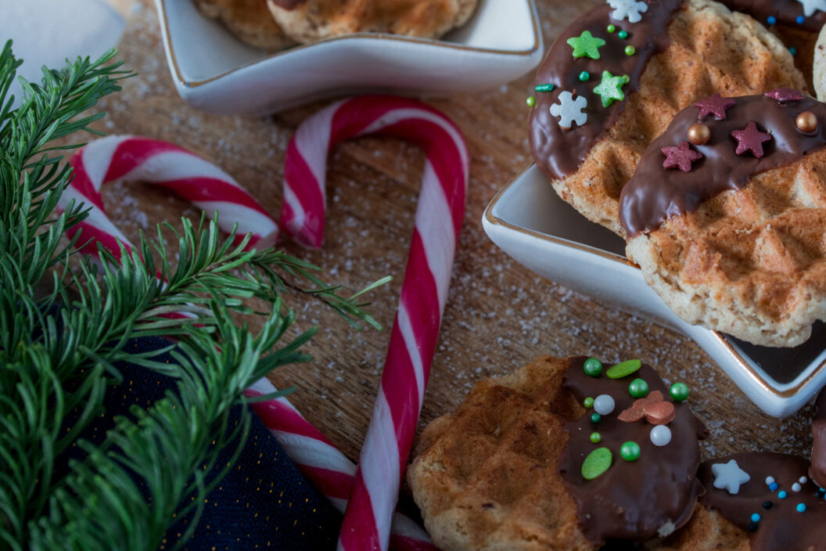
[request] Farther one, the red and white striped candy cane at (x=165, y=175) or the waffle cookie at (x=766, y=214)?
a: the waffle cookie b: the red and white striped candy cane
[reply] b
[request] How far is the red and white striped candy cane at (x=165, y=175) to the white ceramic dish at (x=791, y=375)?
a: 0.071 m b: 0.033 m c: 0.016 m d: 0.151 m
[reply] d
[request] How far is the white ceramic dish at (x=791, y=375) from where the picture was taken?
a: 0.590 m b: 1.212 m c: 2.490 m d: 0.287 m
[reply] d
